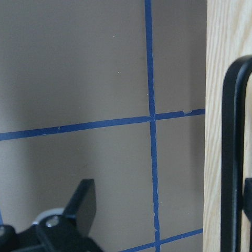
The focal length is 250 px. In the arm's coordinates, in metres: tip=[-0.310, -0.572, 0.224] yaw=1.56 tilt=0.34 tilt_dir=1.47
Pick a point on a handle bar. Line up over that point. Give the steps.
Handle bar: at (233, 157)
Where the gripper would land: (111, 118)
Error right in the picture ≈ 0.029 m
Error up in the picture ≈ 0.023 m (as if seen from straight overhead; perspective puts the point's pixel below the landing spot)
Picture right, in the arm's axes = (cos(yaw), sin(yaw)) = (cos(1.56), sin(1.56)) = (0.011, 1.000)
Picture up, in the arm's axes = (-sin(yaw), cos(yaw)) = (-1.000, 0.011)
Move = error right × picture right + error up × picture up = 0.029 × (0.011, 1.000) + 0.023 × (-1.000, 0.011) = (-0.023, 0.029) m
New position = tip + move = (-0.310, -0.572) + (-0.023, 0.029) = (-0.333, -0.543) m
Length of the move = √((-0.023)² + 0.029²) = 0.037 m
Lined up before the move (within 0.02 m)? 0.037 ≥ 0.02, so no
